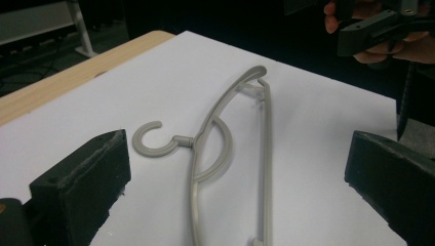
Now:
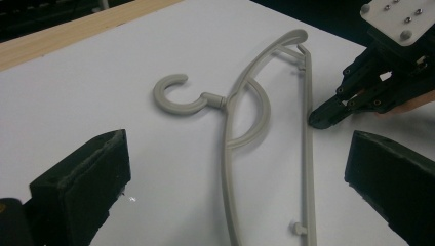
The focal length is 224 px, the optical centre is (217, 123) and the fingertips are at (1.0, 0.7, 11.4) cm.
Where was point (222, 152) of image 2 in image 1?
[189, 186]
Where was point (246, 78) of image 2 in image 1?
[212, 117]
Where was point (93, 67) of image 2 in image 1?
[76, 119]
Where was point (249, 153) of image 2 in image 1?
[214, 182]
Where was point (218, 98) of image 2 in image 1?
[186, 139]
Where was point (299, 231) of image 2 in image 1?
[256, 245]
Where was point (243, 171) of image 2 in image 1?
[208, 199]
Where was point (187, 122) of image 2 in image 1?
[161, 163]
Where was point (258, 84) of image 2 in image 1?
[222, 121]
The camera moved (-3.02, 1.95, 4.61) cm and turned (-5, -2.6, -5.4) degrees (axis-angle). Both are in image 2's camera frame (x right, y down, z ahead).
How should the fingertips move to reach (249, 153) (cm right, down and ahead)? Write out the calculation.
Same point in image 1: (214, 182)
Lens distortion: small
With the camera's turn undone = (214, 182) rotated by (5, 2.6, 5.4) degrees = (220, 161)
Disparity in x = 220 - 249 = -29 px
Pixels from centre = 220 - 217 = 3 px
Depth = (focal length * move right - pixels from centre * move ahead) / disparity = (224 * (-3.02) - 3 * 4.61) / (-29) = (-676.48 - 13.83) / (-29) = -690.31 / (-29) = 23.8 cm
Right of the camera = (x - centre x) * depth / focal length = (249 - 217) * 23.8 / 224 = 3.4 cm
Down from the camera = (y - centre y) * depth / focal length = (153 - 123) * 23.8 / 224 = 3.2 cm
Offset = (right, down, depth) - fingertips = (3.4, 3.2, 23.8) - (1.0, 0.7, 11.4) = (2.4, 2.5, 12.4) cm
Between the fingers? no
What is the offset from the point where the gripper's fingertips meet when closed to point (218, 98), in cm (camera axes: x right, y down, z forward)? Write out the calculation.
Same point in image 1: (186, 139)
Lens distortion: small
With the camera's turn undone = (186, 139) rotated by (5, 2.6, 5.4) degrees = (196, 117)
Disparity in x = 196 - 218 = -22 px
Pixels from centre = 196 - 217 = -21 px
Depth = (focal length * move right - pixels from centre * move ahead) / disparity = (224 * (-3.02) - (-21) * 4.61) / (-22) = (-676.48 - (-96.81)) / (-22) = -579.67 / (-22) = 26.3 cm
Right of the camera = (x - centre x) * depth / focal length = (218 - 217) * 26.3 / 224 = 0.1 cm
Down from the camera = (y - centre y) * depth / focal length = (98 - 123) * 26.3 / 224 = -2.9 cm
Offset = (right, down, depth) - fingertips = (0.1, -2.9, 26.3) - (1.0, 0.7, 11.4) = (-0.9, -3.6, 14.9) cm
Between the fingers? no
